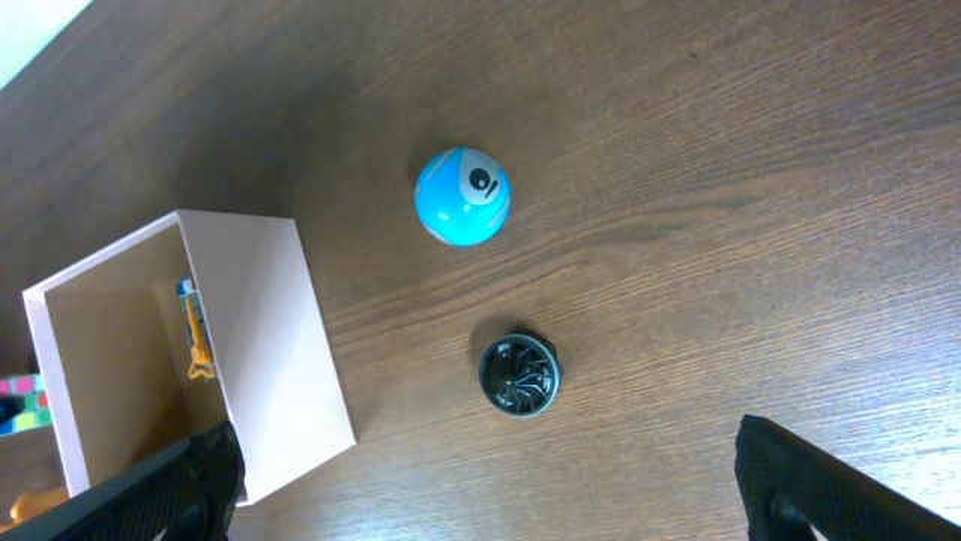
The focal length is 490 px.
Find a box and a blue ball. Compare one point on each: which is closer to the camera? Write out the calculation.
Box: at (108, 329), depth ≈ 42.5 cm
Blue ball: at (461, 193), depth ≈ 28.1 cm
Comparison: 28.1 < 42.5
Closer: blue ball
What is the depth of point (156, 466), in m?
0.075
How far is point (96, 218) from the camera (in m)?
0.505
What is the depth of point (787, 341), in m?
0.269
